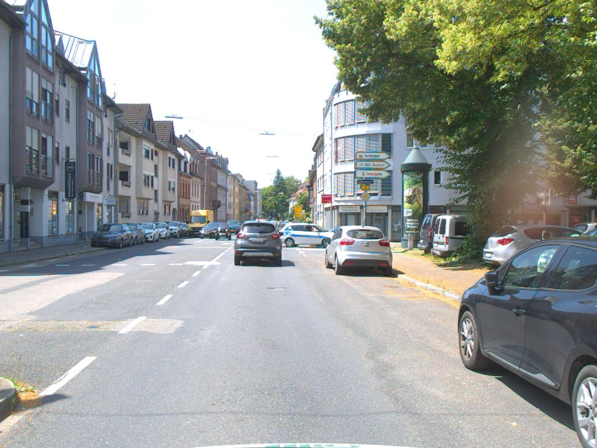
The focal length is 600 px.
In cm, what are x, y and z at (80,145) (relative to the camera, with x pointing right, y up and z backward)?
(-1490, 511, -4068)

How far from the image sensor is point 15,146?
28804 millimetres

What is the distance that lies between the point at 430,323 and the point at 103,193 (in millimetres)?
42679

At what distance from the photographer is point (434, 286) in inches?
576

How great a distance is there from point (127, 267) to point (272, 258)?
514cm

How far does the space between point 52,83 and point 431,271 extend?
24760mm

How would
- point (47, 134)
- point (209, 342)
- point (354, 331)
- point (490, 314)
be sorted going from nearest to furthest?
point (490, 314)
point (209, 342)
point (354, 331)
point (47, 134)

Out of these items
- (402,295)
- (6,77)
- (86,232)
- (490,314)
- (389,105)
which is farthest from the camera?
(86,232)

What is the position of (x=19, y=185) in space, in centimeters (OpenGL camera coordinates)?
(-1382, 180, -2944)

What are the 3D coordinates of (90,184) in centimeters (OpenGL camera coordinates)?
(-1459, 266, -4194)

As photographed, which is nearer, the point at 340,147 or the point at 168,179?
the point at 340,147

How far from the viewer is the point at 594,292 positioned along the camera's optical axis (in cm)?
434

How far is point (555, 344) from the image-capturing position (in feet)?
15.7

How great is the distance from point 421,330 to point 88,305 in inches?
241

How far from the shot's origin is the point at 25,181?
96.9 ft

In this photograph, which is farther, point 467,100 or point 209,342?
point 467,100

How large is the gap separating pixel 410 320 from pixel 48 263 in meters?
17.9

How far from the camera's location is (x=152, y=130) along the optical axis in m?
64.2

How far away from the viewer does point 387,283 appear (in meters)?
16.2

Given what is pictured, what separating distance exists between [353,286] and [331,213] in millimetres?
38588

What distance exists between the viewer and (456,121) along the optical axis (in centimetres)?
2315

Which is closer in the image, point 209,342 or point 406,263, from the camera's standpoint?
point 209,342

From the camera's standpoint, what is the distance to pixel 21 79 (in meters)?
28.8
